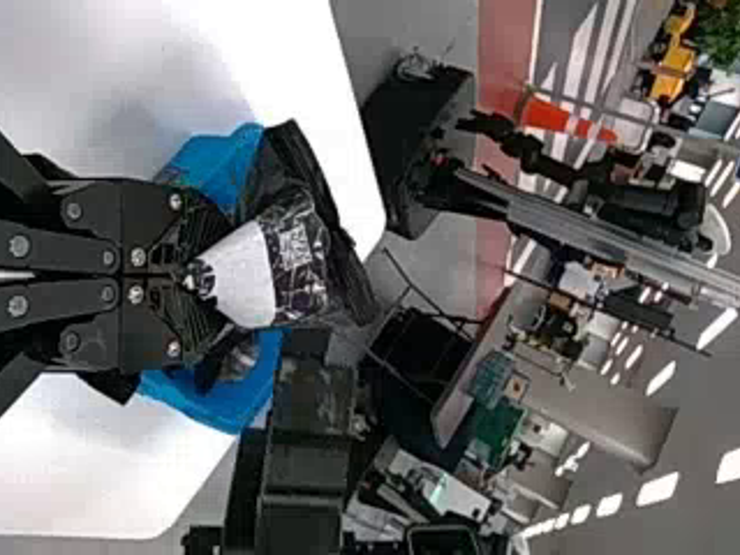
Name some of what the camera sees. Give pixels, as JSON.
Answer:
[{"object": "packet", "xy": [301, 262]}]

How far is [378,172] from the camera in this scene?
1862 millimetres

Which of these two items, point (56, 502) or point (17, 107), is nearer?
point (17, 107)

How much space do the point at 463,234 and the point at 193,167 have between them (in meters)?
3.811

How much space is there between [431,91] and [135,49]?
168.9 centimetres

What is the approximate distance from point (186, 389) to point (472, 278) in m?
4.538

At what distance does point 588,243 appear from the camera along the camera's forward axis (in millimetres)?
1827

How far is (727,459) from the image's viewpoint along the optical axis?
4221mm

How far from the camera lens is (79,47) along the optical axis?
354mm

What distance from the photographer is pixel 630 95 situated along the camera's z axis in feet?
25.913

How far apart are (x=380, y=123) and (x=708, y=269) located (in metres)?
1.282

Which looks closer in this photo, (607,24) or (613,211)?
(613,211)

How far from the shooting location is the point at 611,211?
5.725ft

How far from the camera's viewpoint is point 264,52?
1.610 feet

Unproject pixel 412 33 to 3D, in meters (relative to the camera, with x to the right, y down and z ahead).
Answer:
(0.181, -1.026, 2.082)

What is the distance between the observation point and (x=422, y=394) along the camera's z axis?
9.692 ft

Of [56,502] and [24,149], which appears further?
[56,502]

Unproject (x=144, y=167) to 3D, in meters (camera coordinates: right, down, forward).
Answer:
(-0.192, -0.094, 0.435)
